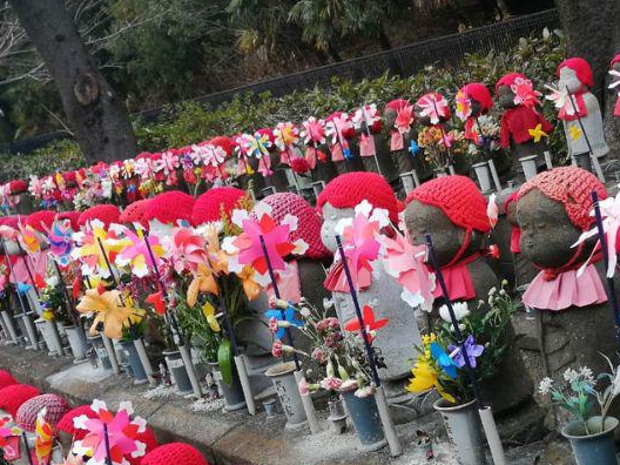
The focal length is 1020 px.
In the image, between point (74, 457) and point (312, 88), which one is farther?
point (312, 88)

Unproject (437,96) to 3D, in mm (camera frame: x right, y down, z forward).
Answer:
(1039, -1092, 8337)

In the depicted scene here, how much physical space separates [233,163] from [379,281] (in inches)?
294

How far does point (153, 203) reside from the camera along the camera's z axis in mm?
5949

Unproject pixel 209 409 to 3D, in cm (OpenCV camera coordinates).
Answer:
(-52, 93, 537)

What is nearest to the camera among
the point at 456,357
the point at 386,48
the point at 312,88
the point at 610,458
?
the point at 610,458

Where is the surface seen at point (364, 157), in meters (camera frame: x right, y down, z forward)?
(0.53, -0.71, 9.90)

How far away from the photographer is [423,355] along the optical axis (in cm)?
345

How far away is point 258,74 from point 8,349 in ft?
55.2

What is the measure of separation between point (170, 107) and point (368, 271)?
20441 mm

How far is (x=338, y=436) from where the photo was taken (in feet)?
14.1

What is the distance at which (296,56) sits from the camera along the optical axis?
23851 mm

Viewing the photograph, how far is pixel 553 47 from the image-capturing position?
1008 centimetres

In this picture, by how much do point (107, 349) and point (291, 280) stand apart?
2764 millimetres

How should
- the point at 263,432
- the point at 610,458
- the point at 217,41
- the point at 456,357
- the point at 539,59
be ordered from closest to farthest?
the point at 610,458 → the point at 456,357 → the point at 263,432 → the point at 539,59 → the point at 217,41

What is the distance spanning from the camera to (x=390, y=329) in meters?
4.32

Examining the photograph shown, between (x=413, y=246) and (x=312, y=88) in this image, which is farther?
(x=312, y=88)

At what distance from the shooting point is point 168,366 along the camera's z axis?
5931mm

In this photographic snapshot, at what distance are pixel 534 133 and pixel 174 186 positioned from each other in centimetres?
602

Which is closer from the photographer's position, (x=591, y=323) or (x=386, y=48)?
(x=591, y=323)

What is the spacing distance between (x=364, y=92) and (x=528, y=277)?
8753mm

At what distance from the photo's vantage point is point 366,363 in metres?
3.85

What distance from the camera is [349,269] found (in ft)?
11.4
